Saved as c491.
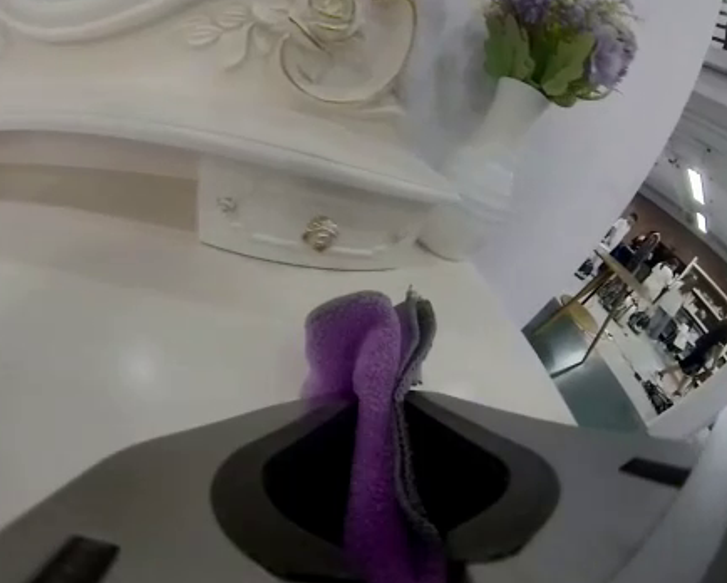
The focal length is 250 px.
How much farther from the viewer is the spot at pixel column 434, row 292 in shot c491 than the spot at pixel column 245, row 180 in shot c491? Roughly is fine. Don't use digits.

Nine centimetres

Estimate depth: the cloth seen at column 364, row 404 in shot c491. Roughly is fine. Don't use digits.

Ten centimetres

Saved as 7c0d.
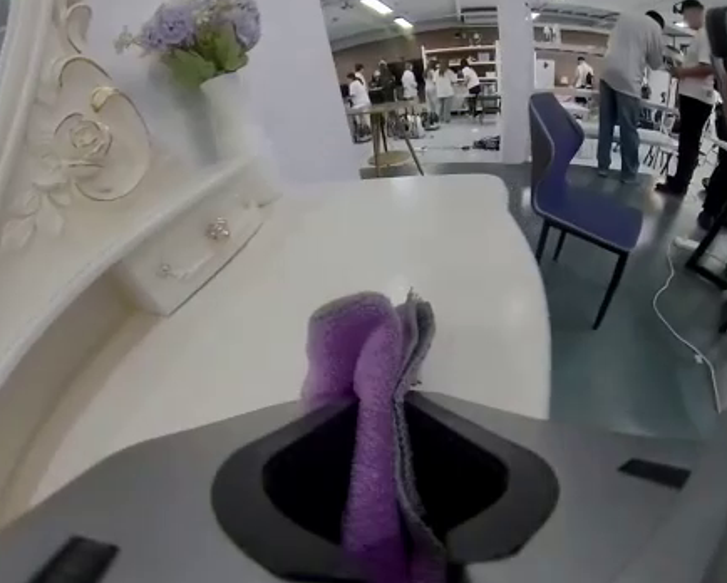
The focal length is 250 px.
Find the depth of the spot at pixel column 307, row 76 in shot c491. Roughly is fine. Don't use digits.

Eighteen centimetres

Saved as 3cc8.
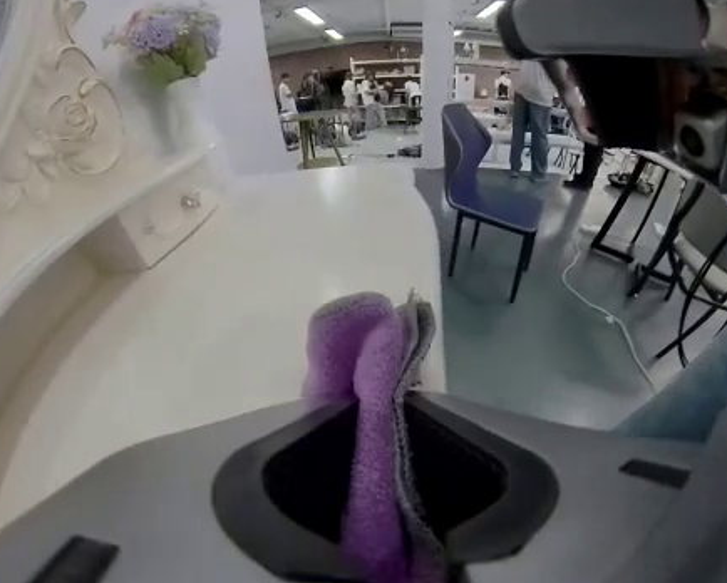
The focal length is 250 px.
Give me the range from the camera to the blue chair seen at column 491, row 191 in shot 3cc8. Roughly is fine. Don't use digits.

One hundred eleven centimetres

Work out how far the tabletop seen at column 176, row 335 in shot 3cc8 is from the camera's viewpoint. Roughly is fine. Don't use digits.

Eighteen centimetres

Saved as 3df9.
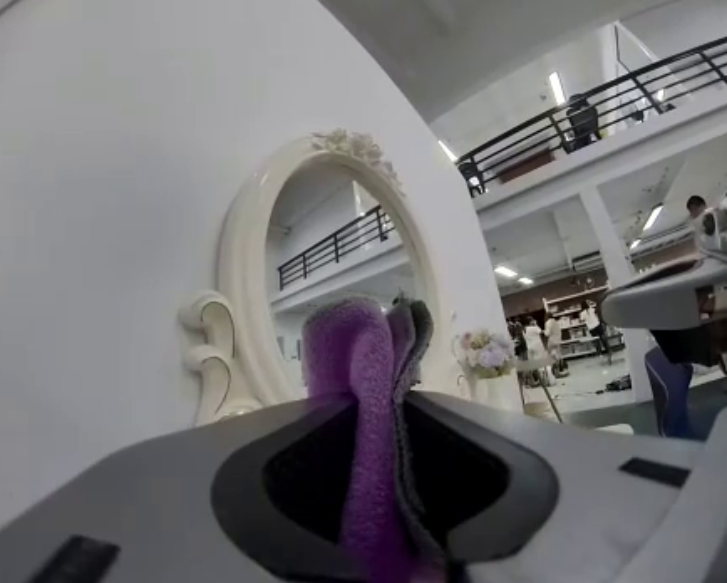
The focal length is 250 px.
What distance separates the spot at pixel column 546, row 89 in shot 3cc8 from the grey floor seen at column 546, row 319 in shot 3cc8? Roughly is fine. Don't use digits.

Two hundred twenty-seven centimetres

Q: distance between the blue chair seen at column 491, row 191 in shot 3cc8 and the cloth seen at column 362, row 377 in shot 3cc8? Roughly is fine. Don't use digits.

One hundred thirty centimetres

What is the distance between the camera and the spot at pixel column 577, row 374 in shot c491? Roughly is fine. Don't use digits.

One hundred fifty-nine centimetres

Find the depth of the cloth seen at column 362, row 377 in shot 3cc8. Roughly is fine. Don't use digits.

Ten centimetres

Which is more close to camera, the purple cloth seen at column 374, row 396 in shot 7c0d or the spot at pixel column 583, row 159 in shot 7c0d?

The purple cloth seen at column 374, row 396 in shot 7c0d

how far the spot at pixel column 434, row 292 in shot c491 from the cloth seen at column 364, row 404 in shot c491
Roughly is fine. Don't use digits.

Sixteen centimetres

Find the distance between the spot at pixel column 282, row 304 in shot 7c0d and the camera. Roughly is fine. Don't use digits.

Twenty centimetres

